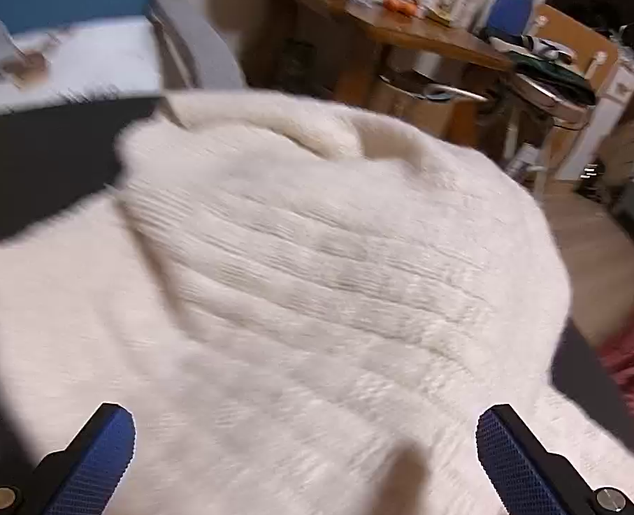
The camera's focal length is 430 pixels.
What is the depth value of the point at column 362, row 28? Tell me briefly.

Approximately 814 mm.

Distance of the point at column 512, row 13 from the lens? Tell me briefly.

Close to 1364 mm.

Compared to the point at column 32, row 324, how much farther from the lens is the point at column 93, row 175? Tell me briefly.

By about 103 mm.

From this vantage point, how far off is the point at column 81, row 69? Tell me briefly.

Maybe 564 mm.

What's the depth of the point at column 81, row 395 in this frame? Tell me briefly.

Depth: 172 mm.

How far is the point at column 563, row 488 from me, looking through this camera? Tell me briefly.

Looks like 68 mm.

What's the length of the vector from the point at column 563, row 488 to the point at column 362, row 28? Tell me briefly.

roughly 916 mm

